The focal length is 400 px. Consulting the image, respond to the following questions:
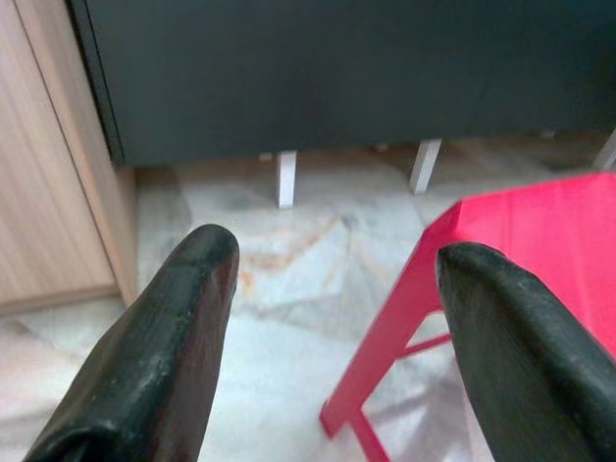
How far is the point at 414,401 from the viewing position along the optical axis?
0.682m

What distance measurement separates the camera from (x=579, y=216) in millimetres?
355

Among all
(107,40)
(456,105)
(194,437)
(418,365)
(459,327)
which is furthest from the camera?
(456,105)

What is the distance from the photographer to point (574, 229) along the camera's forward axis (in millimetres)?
340

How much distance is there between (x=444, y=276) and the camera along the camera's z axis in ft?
0.332

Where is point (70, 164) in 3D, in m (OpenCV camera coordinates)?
(-0.319, -0.089, 0.528)

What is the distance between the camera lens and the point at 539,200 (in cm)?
37.0

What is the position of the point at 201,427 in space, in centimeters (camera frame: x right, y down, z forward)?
(-2.0, 3.8, 7.6)

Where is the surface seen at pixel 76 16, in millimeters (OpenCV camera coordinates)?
(-331, -307, 562)

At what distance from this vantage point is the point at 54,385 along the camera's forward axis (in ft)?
2.107

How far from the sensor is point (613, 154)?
132.3cm

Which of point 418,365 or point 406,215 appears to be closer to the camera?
point 418,365

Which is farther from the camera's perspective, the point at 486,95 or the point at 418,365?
the point at 486,95

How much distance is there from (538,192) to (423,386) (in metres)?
0.451

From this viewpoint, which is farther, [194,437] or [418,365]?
[418,365]

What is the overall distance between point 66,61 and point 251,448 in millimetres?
602

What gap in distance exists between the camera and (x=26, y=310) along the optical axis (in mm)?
721

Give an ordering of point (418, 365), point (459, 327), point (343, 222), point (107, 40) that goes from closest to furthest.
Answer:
point (459, 327) < point (107, 40) < point (418, 365) < point (343, 222)

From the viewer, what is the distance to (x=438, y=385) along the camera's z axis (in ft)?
2.325

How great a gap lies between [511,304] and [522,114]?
107.1 cm

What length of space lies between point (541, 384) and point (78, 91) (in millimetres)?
639

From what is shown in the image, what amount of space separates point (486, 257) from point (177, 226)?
3.080 feet

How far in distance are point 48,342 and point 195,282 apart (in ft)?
2.575
